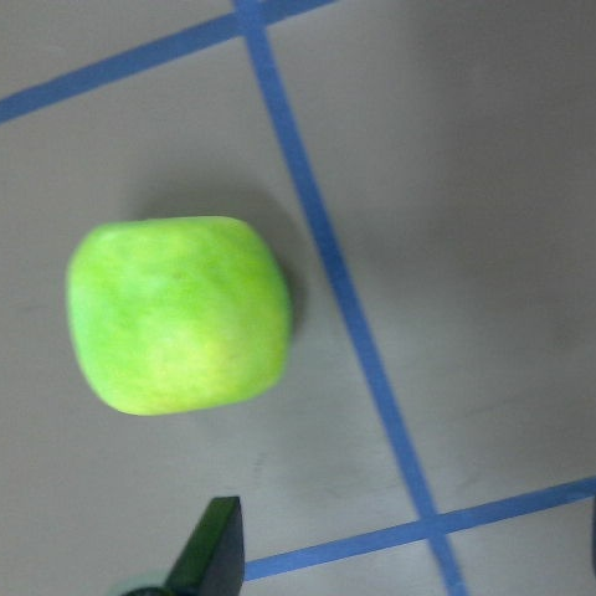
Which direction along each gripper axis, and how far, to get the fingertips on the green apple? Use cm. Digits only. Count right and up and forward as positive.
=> [-7.6, 5.0, 3.7]
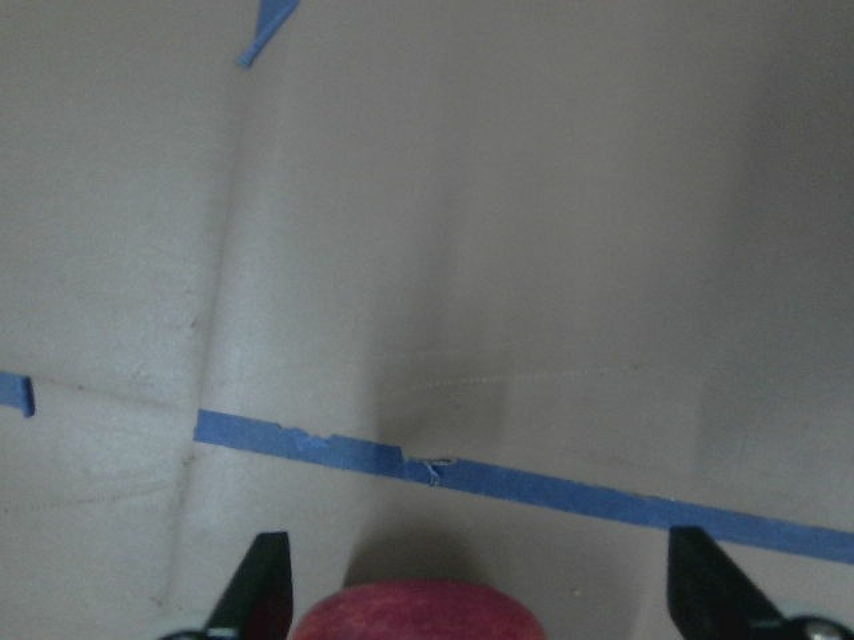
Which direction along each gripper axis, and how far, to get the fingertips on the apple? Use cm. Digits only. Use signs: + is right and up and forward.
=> [-1.9, -1.7, -0.1]
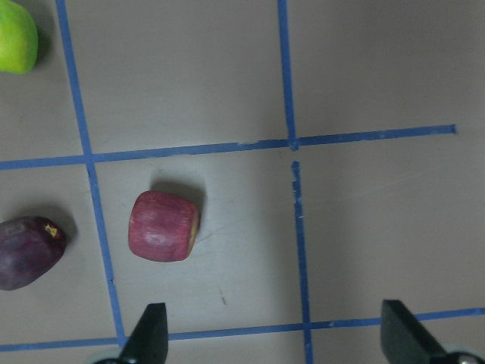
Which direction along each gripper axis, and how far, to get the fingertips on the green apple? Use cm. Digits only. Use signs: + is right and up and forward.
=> [-23.0, 17.6, 19.5]
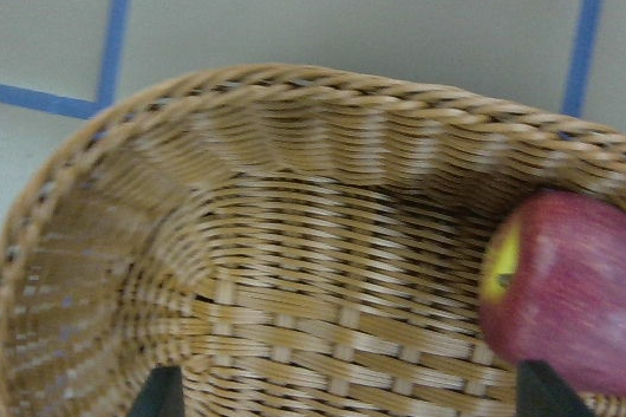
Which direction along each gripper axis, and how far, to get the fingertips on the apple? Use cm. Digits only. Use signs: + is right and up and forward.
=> [9.6, 1.1, 5.8]
